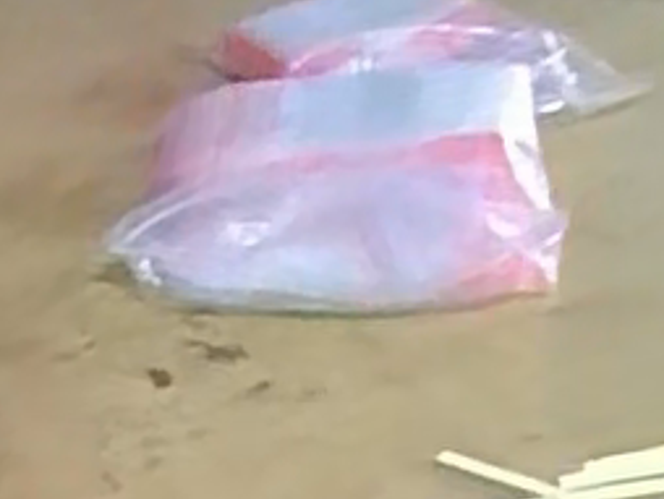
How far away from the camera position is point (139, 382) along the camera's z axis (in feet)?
1.79

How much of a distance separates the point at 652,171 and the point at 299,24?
0.19 metres

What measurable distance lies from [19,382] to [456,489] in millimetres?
166

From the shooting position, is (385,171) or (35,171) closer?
(385,171)

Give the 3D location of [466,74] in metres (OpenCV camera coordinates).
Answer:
(0.058, -0.075, 0.668)

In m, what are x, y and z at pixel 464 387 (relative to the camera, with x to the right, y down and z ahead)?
(0.044, 0.046, 0.528)

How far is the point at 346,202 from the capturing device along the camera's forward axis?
590 millimetres

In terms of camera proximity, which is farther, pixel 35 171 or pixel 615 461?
pixel 35 171

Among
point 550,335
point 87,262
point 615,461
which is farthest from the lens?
point 87,262

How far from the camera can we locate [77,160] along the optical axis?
0.71 meters

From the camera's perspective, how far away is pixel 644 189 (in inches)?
25.33

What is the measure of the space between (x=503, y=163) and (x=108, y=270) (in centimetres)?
15.7

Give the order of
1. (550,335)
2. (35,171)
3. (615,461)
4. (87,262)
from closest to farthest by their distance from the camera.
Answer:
(615,461)
(550,335)
(87,262)
(35,171)

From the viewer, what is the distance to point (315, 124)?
0.64m

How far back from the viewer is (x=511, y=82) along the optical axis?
0.65m

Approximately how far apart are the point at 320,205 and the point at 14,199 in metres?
0.16

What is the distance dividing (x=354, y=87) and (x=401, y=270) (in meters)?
0.12

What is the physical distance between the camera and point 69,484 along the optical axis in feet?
1.66

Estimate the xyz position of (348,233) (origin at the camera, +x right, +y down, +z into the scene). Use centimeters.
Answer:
(0.6, -0.6, 58.5)

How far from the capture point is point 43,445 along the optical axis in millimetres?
522

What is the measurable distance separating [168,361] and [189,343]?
1.2 cm

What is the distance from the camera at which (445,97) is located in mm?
648
